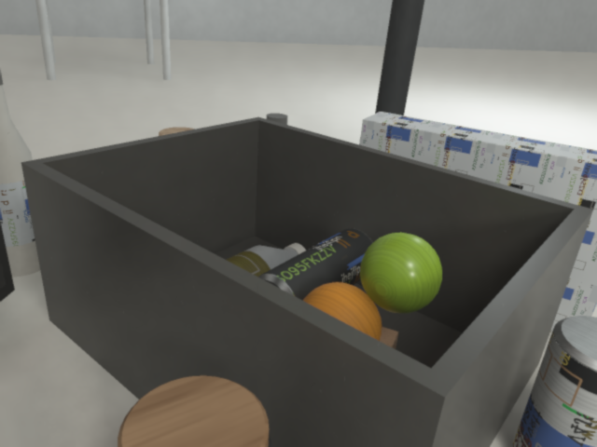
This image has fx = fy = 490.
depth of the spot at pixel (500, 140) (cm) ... 52.0
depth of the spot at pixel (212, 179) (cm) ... 60.1
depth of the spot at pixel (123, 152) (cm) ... 49.4
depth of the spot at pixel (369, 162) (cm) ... 54.2
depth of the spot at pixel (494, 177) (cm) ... 51.7
